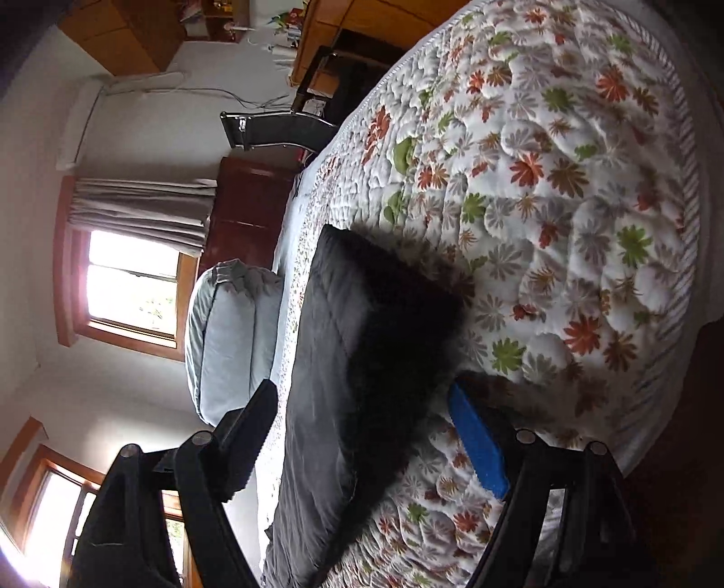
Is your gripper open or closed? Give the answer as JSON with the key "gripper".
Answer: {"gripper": "open"}
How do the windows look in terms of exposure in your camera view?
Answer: Very bright and overexposed
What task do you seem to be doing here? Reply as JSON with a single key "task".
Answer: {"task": "handling or folding a dark piece of fabric on a bed"}
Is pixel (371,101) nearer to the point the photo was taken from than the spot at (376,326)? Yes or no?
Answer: no
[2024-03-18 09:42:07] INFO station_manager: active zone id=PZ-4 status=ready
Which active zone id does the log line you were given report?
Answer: PZ-4
